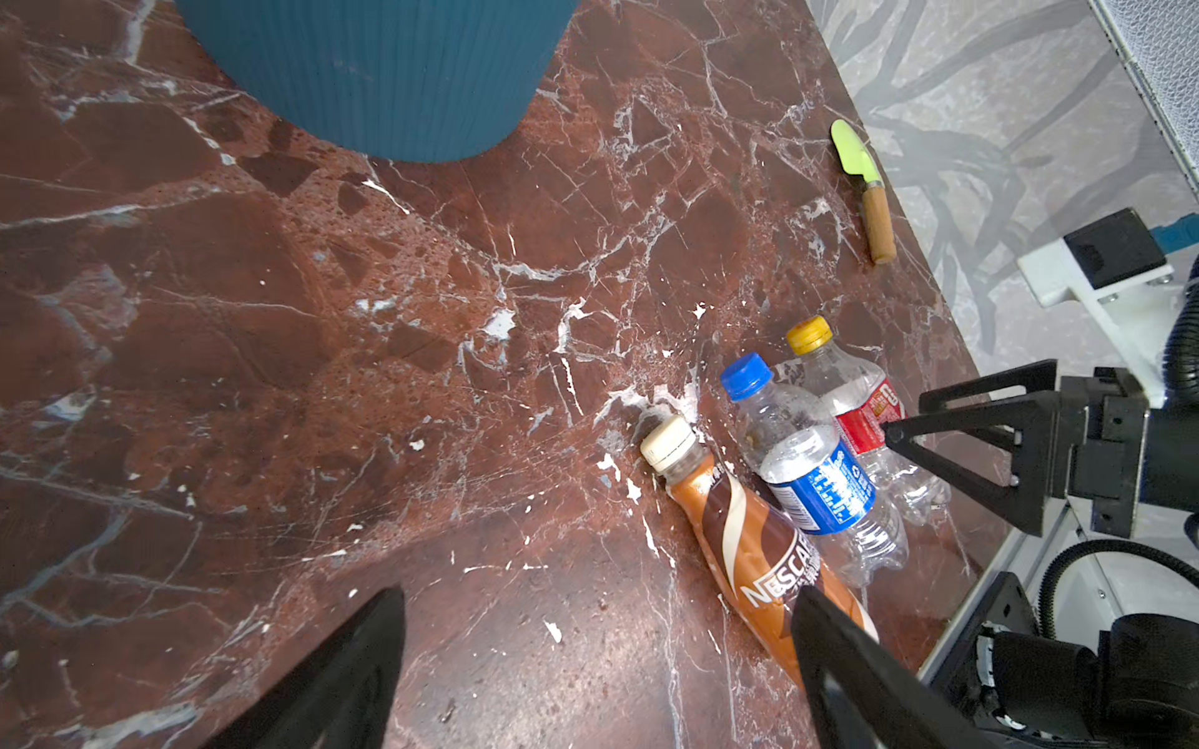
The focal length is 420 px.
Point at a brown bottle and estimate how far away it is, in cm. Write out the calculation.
Location: (764, 560)
Endpoints: (714, 576), (786, 517)
Size in pixels = sqrt((786 - 714)^2 + (576 - 517)^2) = 93 px
True size: about 5.1 cm
Distance from the camera = focal length * true size / size in pixels = 420 * 5.1 / 93 = 23.0 cm
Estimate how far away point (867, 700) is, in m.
0.07
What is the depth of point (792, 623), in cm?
9.4
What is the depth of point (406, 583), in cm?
19.4
